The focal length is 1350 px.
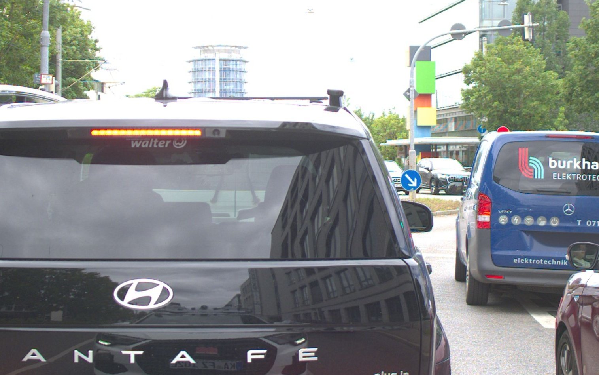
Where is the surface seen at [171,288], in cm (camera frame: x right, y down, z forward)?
(-35, 28, 373)

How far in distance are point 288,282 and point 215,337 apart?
0.25m

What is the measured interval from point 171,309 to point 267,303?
0.88 feet

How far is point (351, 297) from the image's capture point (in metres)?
3.82

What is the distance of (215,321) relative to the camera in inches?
150

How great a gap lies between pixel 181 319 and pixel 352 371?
0.50 metres

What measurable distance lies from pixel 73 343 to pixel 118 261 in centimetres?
26

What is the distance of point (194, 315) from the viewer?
3.75 m

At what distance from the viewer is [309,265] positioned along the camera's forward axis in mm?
3806

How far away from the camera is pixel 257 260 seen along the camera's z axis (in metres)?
3.76

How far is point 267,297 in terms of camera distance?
3.77m

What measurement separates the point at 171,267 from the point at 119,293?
0.53ft

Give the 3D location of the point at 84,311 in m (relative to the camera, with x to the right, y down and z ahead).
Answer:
(-0.59, 0.34, 3.73)

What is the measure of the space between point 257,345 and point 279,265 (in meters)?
0.22

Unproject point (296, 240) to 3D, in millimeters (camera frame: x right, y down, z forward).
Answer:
(-8, 153, 3929)

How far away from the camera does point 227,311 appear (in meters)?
3.81

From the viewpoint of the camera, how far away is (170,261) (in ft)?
12.5

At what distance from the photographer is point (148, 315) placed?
3768mm
